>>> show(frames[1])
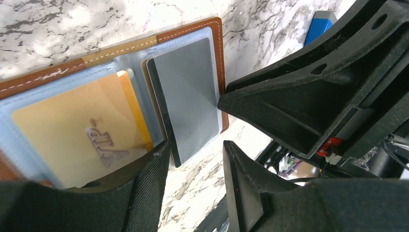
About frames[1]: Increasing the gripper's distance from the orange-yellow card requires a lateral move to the right.
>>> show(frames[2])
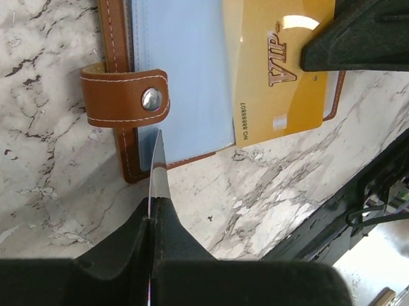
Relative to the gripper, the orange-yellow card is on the right.
